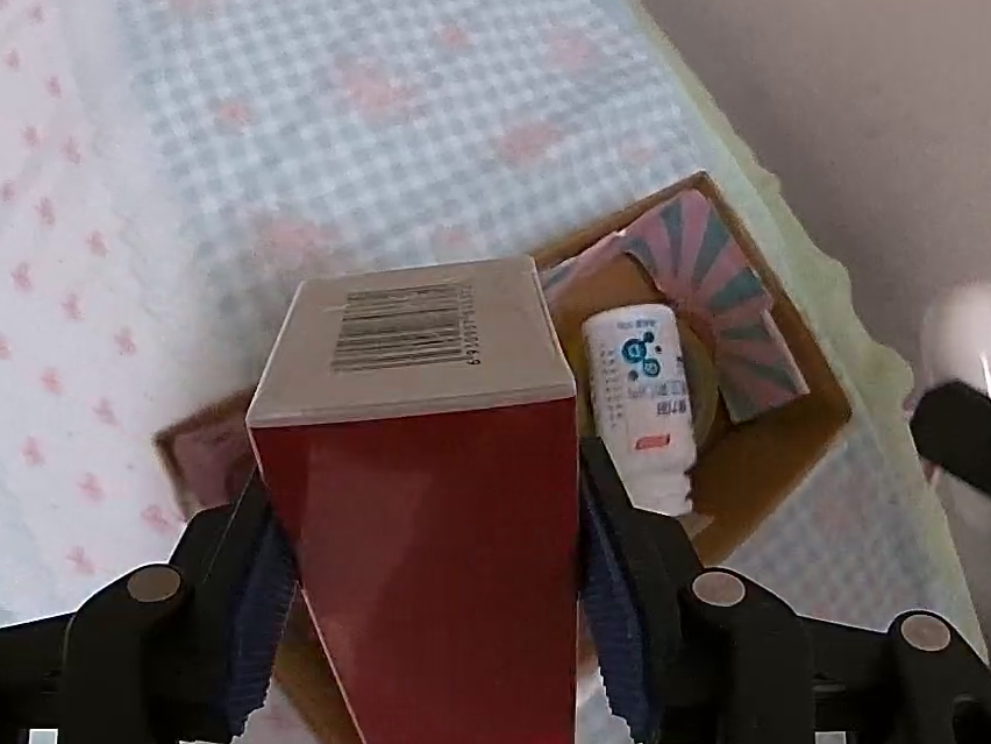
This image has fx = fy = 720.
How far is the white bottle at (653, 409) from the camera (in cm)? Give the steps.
True size ≈ 4.5 cm
Edges: (593, 418), (689, 405)
Size in pixels = √((689 - 593)² + (418 - 405)²) = 97 px
Distance = focal length × true size / size in pixels = 720 × 4.5 / 97 = 33.4 cm
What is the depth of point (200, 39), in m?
0.411
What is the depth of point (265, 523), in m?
0.089
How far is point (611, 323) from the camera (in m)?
0.330
